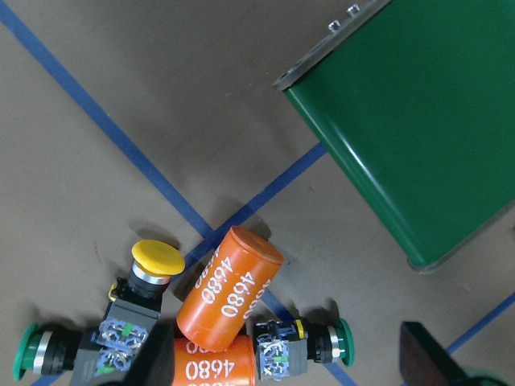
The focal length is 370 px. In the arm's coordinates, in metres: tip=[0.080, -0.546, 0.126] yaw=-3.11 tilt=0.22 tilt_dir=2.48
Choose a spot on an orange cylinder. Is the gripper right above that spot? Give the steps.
Orange cylinder: pixel (242, 267)
Spot straight below the gripper: (257, 254)
Offset right in the picture: about -0.009 m
Offset up in the picture: about -0.008 m
Picture right, in the arm's axes = (cos(yaw), sin(yaw)) = (cos(-3.11), sin(-3.11)) = (-1.000, -0.032)
Picture up, in the arm's axes = (-sin(yaw), cos(yaw)) = (0.032, -1.000)
Move = offset right * picture right + offset up * picture up = -0.009 * (-1.000, -0.032) + (-0.008) * (0.032, -1.000) = (0.009, 0.008) m
New position = tip + move = (0.080, -0.546) + (0.009, 0.008) = (0.089, -0.538) m
Distance to move = sqrt(0.009^2 + 0.008^2) = 0.012 m
Lined up (within 0.02 m)? 0.012 < 0.02, so yes
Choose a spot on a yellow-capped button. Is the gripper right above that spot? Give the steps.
Yellow-capped button: pixel (158, 257)
Spot straight below the gripper: (257, 254)
Offset right in the picture: about -0.065 m
Offset up in the picture: about -0.010 m
Picture right, in the arm's axes = (cos(yaw), sin(yaw)) = (cos(-3.11), sin(-3.11)) = (-1.000, -0.032)
Picture up, in the arm's axes = (-sin(yaw), cos(yaw)) = (0.032, -1.000)
Move = offset right * picture right + offset up * picture up = -0.065 * (-1.000, -0.032) + (-0.010) * (0.032, -1.000) = (0.065, 0.012) m
New position = tip + move = (0.080, -0.546) + (0.065, 0.012) = (0.145, -0.534) m
Distance to move = sqrt(0.065^2 + 0.012^2) = 0.066 m
Lined up (within 0.02 m)? 0.066 >= 0.02, so no
